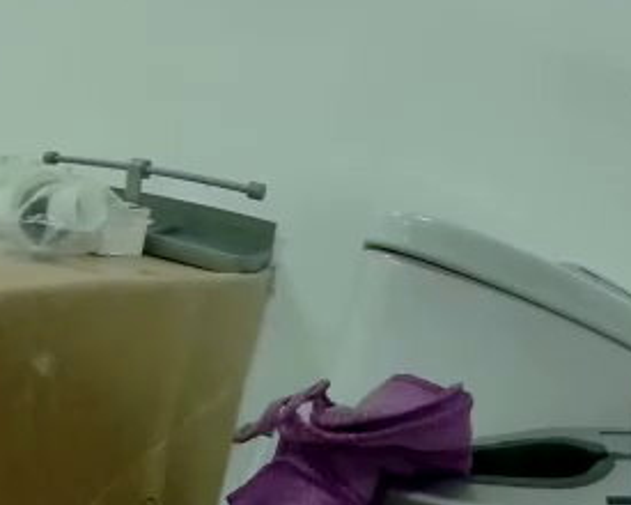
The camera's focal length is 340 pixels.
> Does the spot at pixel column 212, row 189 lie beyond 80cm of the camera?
No
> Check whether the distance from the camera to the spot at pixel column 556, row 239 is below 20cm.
No
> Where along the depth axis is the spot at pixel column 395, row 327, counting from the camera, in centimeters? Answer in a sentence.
In this image, the depth of the spot at pixel column 395, row 327 is roughly 20.0cm.
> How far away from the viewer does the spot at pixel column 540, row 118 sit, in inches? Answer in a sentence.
The spot at pixel column 540, row 118 lies at roughly 16.1in from the camera.
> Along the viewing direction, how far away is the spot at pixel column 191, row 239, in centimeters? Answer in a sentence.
The camera sees the spot at pixel column 191, row 239 at a depth of 39.5cm.
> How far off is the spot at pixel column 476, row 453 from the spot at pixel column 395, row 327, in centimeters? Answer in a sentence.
The direct distance between the spot at pixel column 395, row 327 and the spot at pixel column 476, row 453 works out to 8.7cm.
